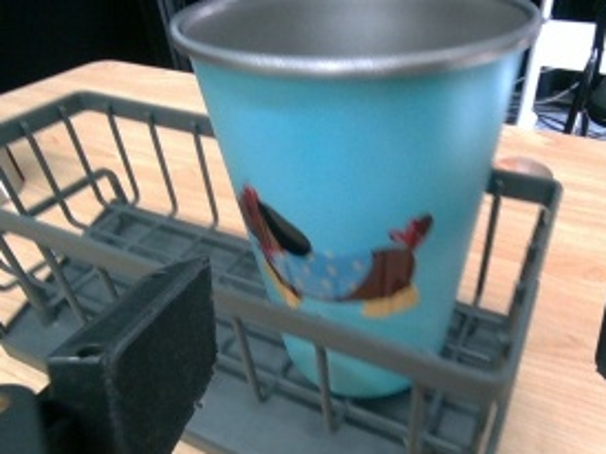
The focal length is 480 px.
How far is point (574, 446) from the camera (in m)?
0.196
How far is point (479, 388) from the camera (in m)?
0.103
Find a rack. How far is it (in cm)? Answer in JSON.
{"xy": [111, 214], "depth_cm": 26.3}
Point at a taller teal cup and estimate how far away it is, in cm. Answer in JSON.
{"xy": [358, 87], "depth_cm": 8.6}
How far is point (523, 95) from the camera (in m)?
1.749
